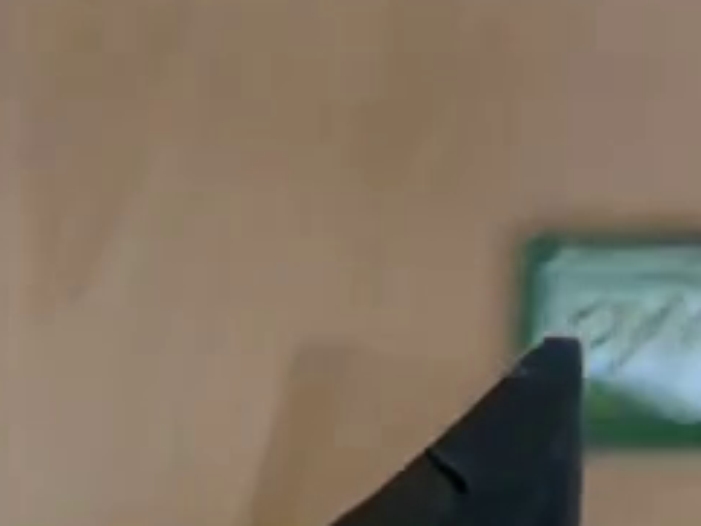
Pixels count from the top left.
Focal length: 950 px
Q: How far off is the spot at 452,30 from whoever took this picture? Measure in inches.
A: 5.3 in
Q: How far off is the spot at 234,172 from whoever took this picture? Measure in inches.
A: 5.6 in
Q: How far off is the spot at 242,414 from whoever took this picture? Measure in inches.
A: 6.3 in
Q: How far off is the spot at 423,210 from whoever took this picture? Measure in inches.
A: 5.8 in
Q: How far off is the spot at 21,257 from whoever took this picture? Measure in inches.
A: 5.8 in
Q: How far off is the spot at 24,390 from whoever took this picture? Measure in inches.
A: 6.1 in
Q: Depth reading at the spot at 298,521? Measure in inches.
A: 6.7 in
